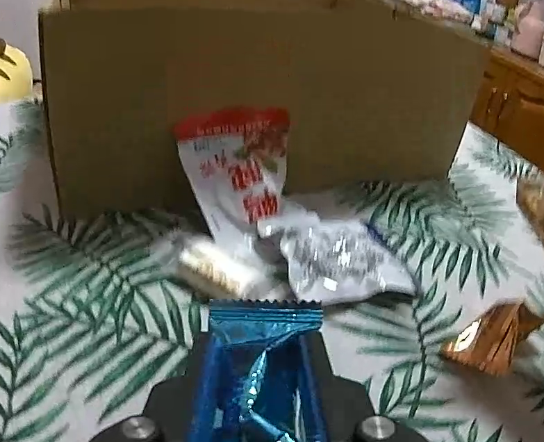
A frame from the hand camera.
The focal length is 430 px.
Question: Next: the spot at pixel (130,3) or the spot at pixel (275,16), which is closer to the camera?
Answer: the spot at pixel (275,16)

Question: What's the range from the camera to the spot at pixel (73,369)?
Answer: roughly 157 millimetres

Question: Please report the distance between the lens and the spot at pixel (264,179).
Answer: roughly 237 millimetres

